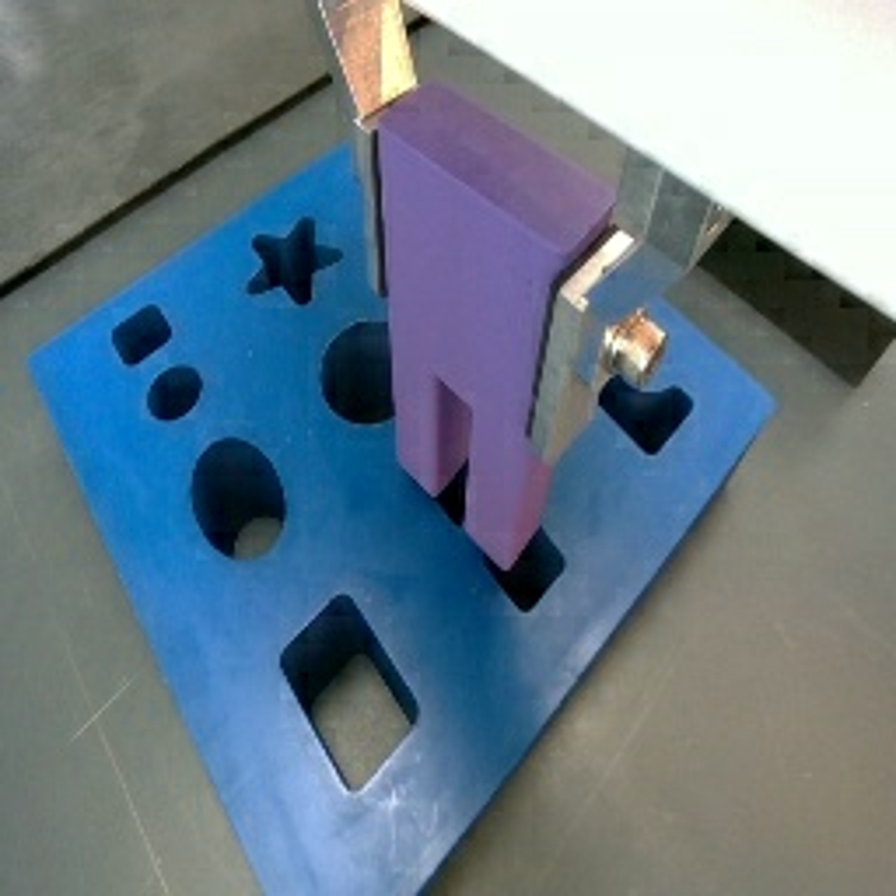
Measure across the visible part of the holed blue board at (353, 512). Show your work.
Physical size ~ 23.7 cm
Opposite edges: (91, 316), (575, 679)
Apparent size = sqrt((575 - 91)**2 + (679 - 316)**2) = 605 px
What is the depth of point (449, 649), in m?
0.184
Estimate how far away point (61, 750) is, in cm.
21.9
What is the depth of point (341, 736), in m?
0.220
